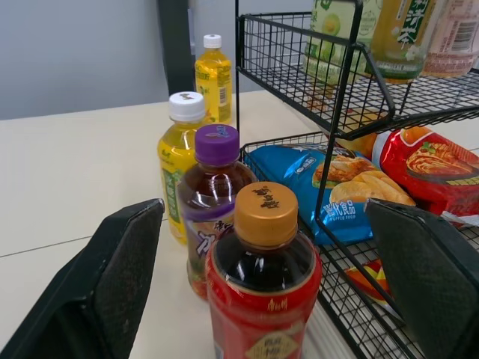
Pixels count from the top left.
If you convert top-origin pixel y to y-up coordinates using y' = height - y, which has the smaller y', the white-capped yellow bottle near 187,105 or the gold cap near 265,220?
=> the gold cap
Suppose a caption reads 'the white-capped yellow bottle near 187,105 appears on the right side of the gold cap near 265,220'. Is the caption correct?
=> no
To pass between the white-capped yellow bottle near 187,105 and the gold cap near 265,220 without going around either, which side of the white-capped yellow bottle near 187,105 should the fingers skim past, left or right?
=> right
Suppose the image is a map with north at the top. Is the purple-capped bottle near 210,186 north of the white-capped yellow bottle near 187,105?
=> no
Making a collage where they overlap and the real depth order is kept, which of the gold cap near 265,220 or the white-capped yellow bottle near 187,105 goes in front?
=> the gold cap
